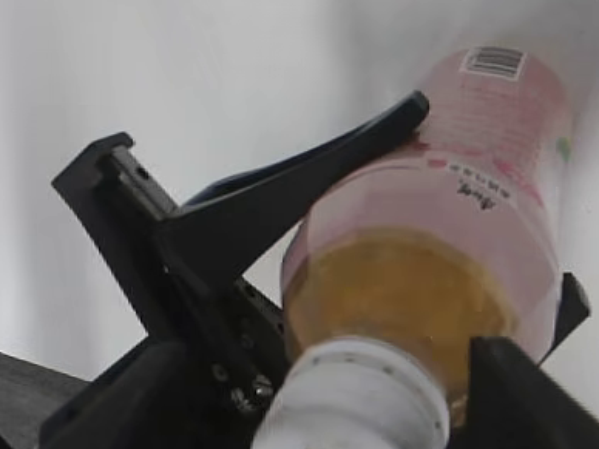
[request] Checking: how far is the surface at x=468, y=284 from my camera right now?
a. 8.5 centimetres
b. 14.9 centimetres
[reply] b.
[request] Depth reading at the surface at x=167, y=19?
a. 40.0 centimetres
b. 66.3 centimetres
c. 14.6 centimetres
d. 24.1 centimetres
[reply] a.
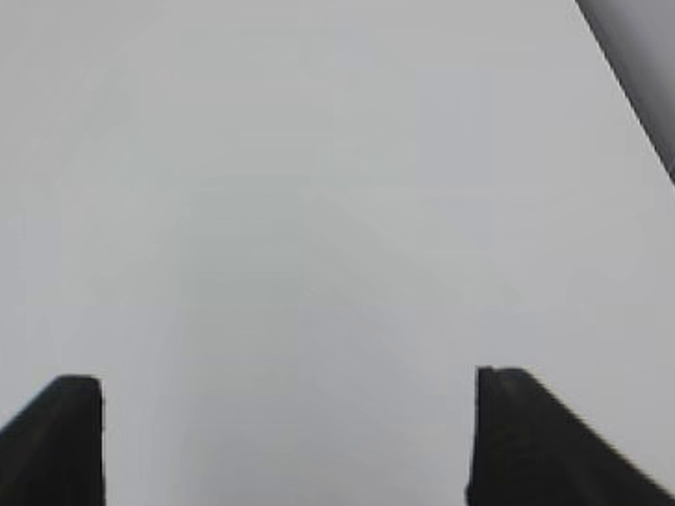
[request] Checking: how far is the surface at x=225, y=162 from my camera right now?
a. 136.7 centimetres
b. 79.2 centimetres
c. 45.9 centimetres
[reply] c.
[request] Depth reading at the surface at x=275, y=377?
a. 60.4 centimetres
b. 39.1 centimetres
c. 25.3 centimetres
[reply] b.
